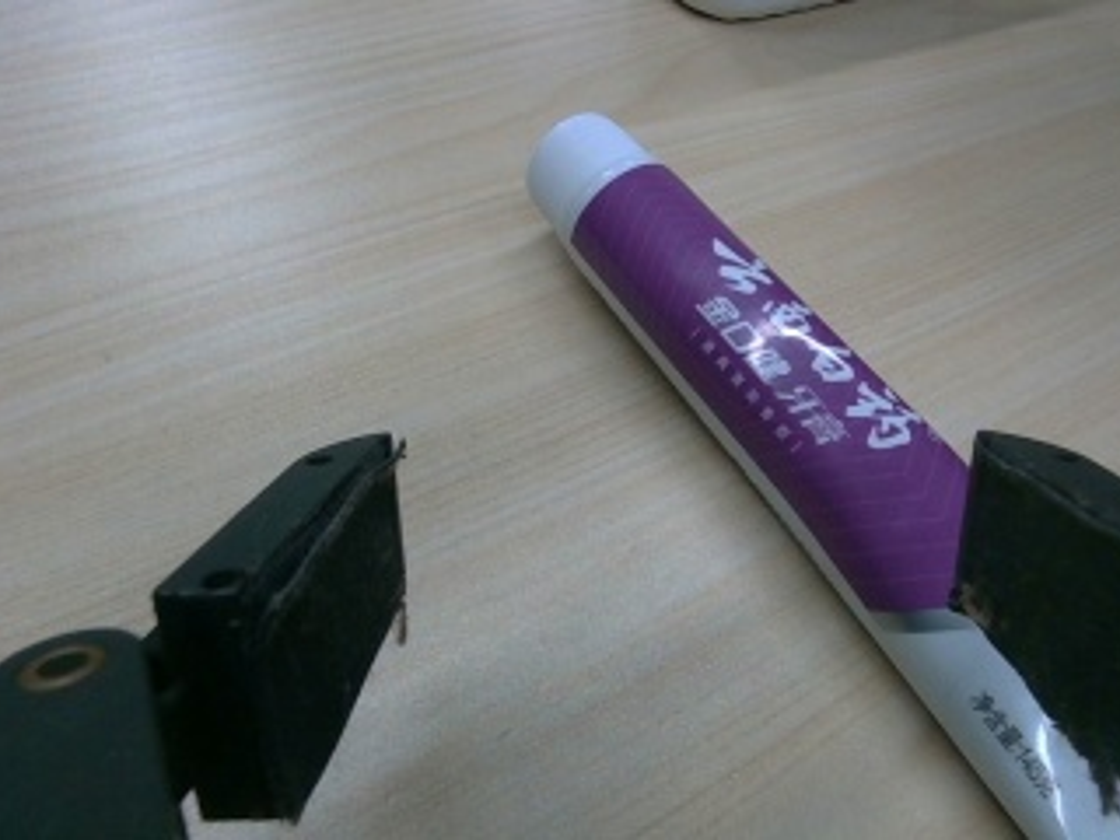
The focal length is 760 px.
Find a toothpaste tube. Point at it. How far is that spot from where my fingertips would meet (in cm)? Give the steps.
Where the fingertips would meet: at (688, 470), depth ≈ 11.4 cm
Toothpaste tube: at (855, 474), depth ≈ 13.4 cm
Ahead = object depth - fingertip depth = 13.4 - 11.4 = 2.0 cm
Right of the fingertips ≈ 3.1 cm
Down from the fingertips ≈ 0.2 cm
Distance = √(ahead² + right² + down²) = √(2.0² + 3.1² + 0.2²) = 3.7 cm
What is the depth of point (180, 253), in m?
0.17
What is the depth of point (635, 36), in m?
0.26
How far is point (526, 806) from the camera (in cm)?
11.6
